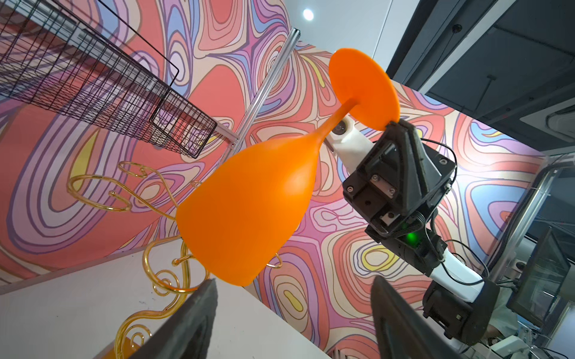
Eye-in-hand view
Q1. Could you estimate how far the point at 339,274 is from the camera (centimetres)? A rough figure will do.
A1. Roughly 77 centimetres

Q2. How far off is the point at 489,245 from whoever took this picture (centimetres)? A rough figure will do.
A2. Roughly 68 centimetres

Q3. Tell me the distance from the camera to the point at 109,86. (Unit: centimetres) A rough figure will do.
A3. Roughly 41 centimetres

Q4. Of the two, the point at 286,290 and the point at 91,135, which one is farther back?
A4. The point at 286,290

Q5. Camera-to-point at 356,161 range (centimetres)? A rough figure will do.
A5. Roughly 26 centimetres

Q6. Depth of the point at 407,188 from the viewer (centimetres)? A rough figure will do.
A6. Roughly 18 centimetres

